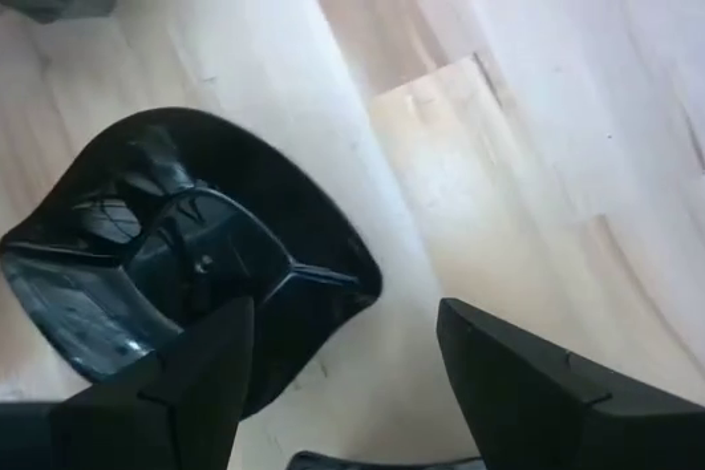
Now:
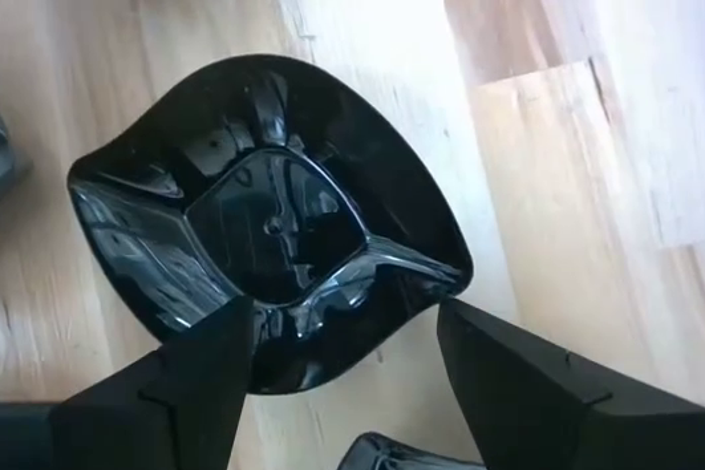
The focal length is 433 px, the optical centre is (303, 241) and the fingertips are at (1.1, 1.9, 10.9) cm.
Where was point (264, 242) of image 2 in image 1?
[198, 280]
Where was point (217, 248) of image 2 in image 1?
[155, 294]
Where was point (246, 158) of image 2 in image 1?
[165, 206]
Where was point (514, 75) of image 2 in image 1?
[407, 81]
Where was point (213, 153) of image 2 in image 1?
[129, 207]
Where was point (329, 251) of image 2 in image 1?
[260, 278]
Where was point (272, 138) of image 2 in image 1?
[179, 183]
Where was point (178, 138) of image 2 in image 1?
[93, 199]
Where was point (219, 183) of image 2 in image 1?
[145, 234]
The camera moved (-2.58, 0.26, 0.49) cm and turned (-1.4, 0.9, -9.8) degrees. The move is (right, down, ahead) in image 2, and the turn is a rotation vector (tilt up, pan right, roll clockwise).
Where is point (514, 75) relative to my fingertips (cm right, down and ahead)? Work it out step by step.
Same point in image 1: (407, 81)
Lens distortion: small
Without the rotation = (407, 81) rotated by (1.4, -0.9, 9.8) degrees = (427, 89)
Disparity in x = 427 - 514 = -87 px
Pixels from centre = 427 - 303 = 124 px
Depth = (focal length · move right - pixels from centre · move ahead) / disparity = (433 · (-2.58) - 124 · 0.49) / (-87) = (-1117.14 - 60.76) / (-87) = -1177.9 / (-87) = 13.5 cm
Right of the camera = (x - centre x) · depth / focal length = (514 - 303) · 13.5 / 433 = 6.6 cm
Down from the camera = (y - centre y) · depth / focal length = (75 - 241) · 13.5 / 433 = -5.2 cm
Offset = (right, down, depth) - fingertips = (6.6, -5.2, 13.5) - (1.1, 1.9, 10.9) = (5.5, -7.1, 2.6) cm
Would closing now pinch that exact spot? no
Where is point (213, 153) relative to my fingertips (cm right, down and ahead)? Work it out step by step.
Same point in image 1: (129, 207)
Lens distortion: small
Without the rotation = (129, 207) rotated by (1.4, -0.9, 9.8) degrees = (130, 166)
Disparity in x = 130 - 213 = -83 px
Pixels from centre = 130 - 303 = -173 px
Depth = (focal length · move right - pixels from centre · move ahead) / disparity = (433 · (-2.58) - (-173) · 0.49) / (-83) = (-1117.14 - (-84.77)) / (-83) = -1032.37 / (-83) = 12.4 cm
Right of the camera = (x - centre x) · depth / focal length = (213 - 303) · 12.4 / 433 = -2.6 cm
Down from the camera = (y - centre y) · depth / focal length = (153 - 241) · 12.4 / 433 = -2.5 cm
Offset = (right, down, depth) - fingertips = (-2.6, -2.5, 12.4) - (1.1, 1.9, 10.9) = (-3.7, -4.4, 1.5) cm
Would closing now pinch that exact spot? no
